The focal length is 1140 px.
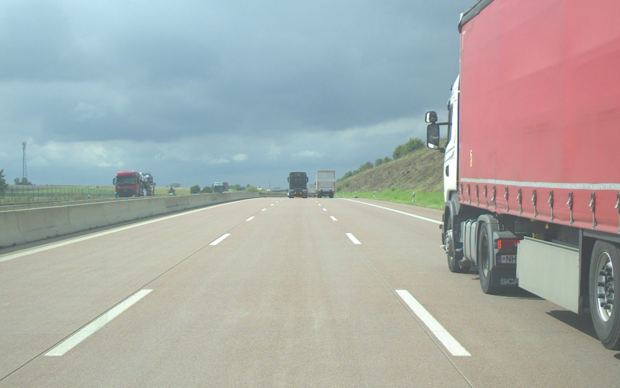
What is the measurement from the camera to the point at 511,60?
1408 cm

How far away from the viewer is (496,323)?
39.9ft

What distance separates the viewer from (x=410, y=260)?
21.7 metres

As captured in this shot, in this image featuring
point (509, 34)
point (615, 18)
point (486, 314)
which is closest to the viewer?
point (615, 18)

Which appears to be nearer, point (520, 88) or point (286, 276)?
point (520, 88)

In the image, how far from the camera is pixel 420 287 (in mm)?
16464

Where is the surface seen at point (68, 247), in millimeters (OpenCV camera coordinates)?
(-5484, 1194, 25936)

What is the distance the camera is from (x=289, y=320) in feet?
41.0

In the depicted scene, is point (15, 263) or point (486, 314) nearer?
point (486, 314)

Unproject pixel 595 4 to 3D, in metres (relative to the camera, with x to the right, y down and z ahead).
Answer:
(2.51, -1.66, 10.05)

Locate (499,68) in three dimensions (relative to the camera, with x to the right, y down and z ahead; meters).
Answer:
(2.49, -1.63, 14.99)

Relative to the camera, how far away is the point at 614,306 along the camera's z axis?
9628 millimetres

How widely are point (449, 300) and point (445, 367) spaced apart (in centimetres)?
533

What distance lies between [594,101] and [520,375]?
8.55 ft

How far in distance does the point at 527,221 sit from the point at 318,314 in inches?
115

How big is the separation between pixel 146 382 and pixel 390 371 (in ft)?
6.47

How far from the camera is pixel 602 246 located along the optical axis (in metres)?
12.0

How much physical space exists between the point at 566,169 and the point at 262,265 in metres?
9.94

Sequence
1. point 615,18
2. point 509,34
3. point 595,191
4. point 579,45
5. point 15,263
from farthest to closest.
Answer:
point 15,263 → point 509,34 → point 579,45 → point 595,191 → point 615,18

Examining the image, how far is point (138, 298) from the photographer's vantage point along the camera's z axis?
14.6 metres

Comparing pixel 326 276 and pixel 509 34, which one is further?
pixel 326 276

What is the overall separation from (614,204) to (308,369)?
9.23 ft

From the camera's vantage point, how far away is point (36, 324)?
1203cm
